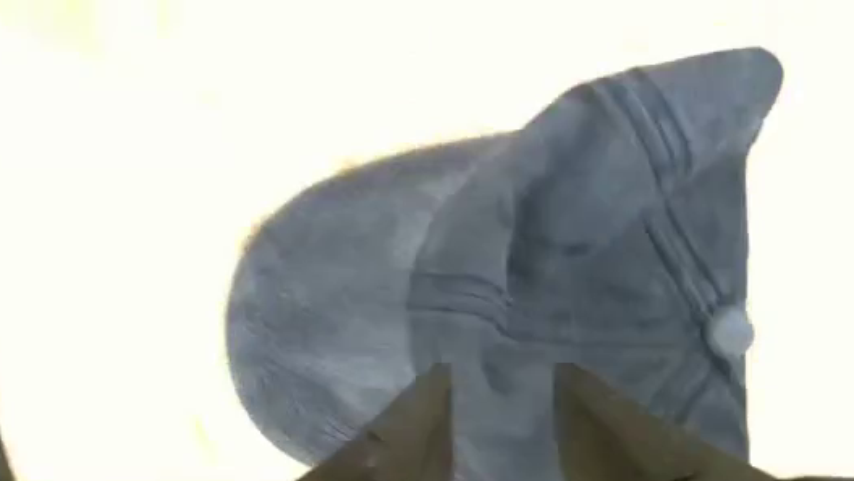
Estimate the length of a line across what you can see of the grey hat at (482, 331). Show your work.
Actual span ≈ 20.8 cm
Opposite edges: (248, 411), (746, 243)
Span in pixels = √((746 - 248)² + (411 - 243)²) = 526 px
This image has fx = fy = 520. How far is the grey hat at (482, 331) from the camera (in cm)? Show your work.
Distance from the camera = focal length · actual span / span in pixels = 520 · 20.8 / 526 = 20.6 cm
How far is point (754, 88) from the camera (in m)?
0.187
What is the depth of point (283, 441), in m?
0.222
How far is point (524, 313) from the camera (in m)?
0.200
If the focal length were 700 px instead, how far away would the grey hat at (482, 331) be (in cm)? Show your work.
Distance from the camera = focal length · actual span / span in pixels = 700 · 20.8 / 526 = 27.7 cm
